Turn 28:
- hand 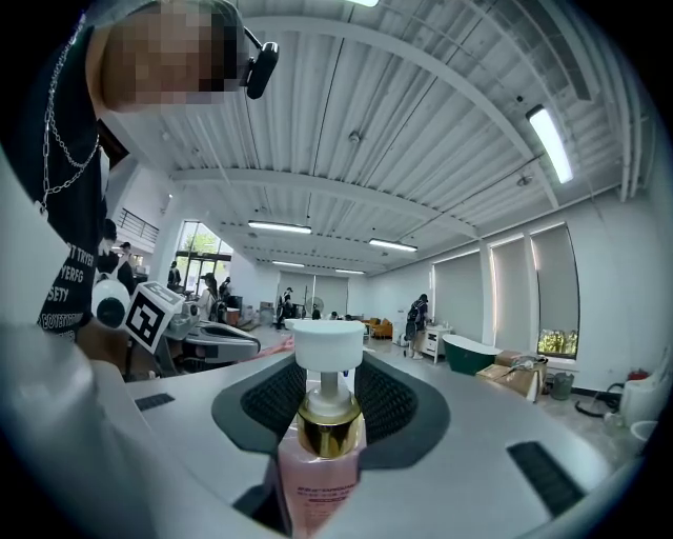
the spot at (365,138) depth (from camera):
1.32 m
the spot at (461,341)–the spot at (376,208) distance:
3.17 m
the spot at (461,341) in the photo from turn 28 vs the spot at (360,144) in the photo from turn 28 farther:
the spot at (461,341) in the photo from turn 28
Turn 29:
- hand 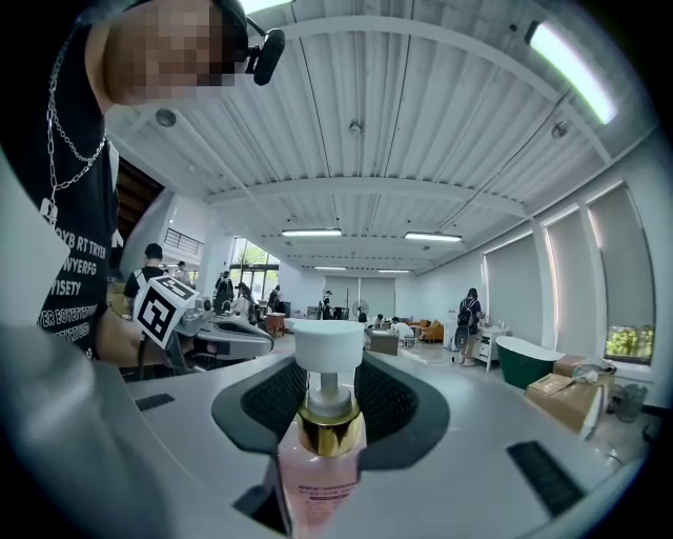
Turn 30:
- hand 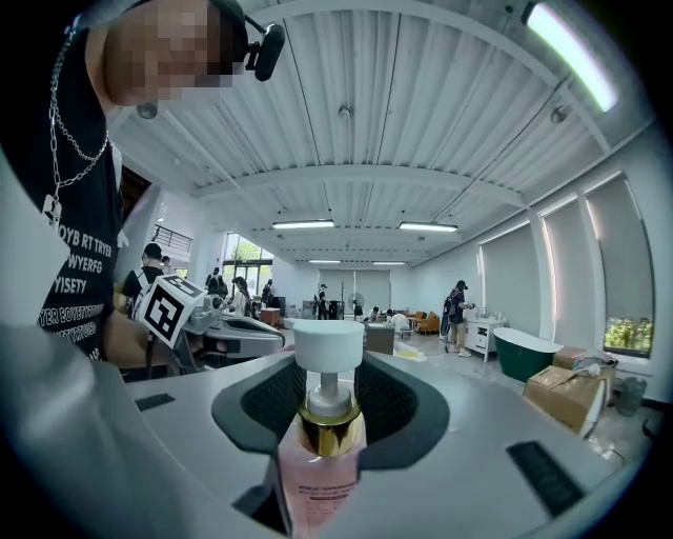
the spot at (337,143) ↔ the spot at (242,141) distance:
1.08 m
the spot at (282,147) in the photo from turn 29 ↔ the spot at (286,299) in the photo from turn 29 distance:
5.25 m
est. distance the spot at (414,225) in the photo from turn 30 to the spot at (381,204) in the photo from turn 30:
0.74 m
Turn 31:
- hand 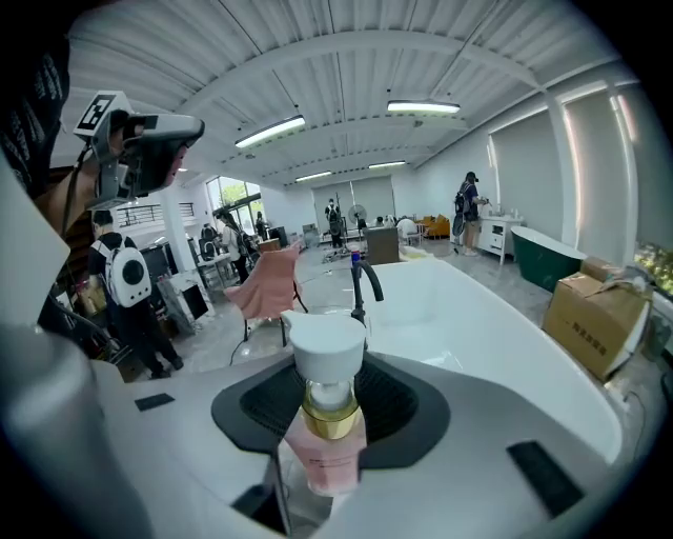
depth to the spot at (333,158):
4.02 m
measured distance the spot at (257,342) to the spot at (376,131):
4.44 m
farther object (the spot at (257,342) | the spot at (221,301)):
the spot at (221,301)
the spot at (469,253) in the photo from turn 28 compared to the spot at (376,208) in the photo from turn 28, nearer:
the spot at (376,208) in the photo from turn 28
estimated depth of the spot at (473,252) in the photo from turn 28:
2.95 m
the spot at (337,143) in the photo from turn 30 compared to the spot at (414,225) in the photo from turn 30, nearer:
the spot at (337,143) in the photo from turn 30
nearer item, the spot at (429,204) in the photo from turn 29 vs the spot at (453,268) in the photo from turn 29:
the spot at (429,204) in the photo from turn 29
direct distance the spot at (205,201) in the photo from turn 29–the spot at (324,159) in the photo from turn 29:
2.19 m
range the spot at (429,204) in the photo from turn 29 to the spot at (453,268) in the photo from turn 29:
3.20 m
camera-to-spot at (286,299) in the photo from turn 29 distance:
5.94 m
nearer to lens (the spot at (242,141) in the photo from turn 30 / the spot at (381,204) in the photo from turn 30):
the spot at (242,141) in the photo from turn 30
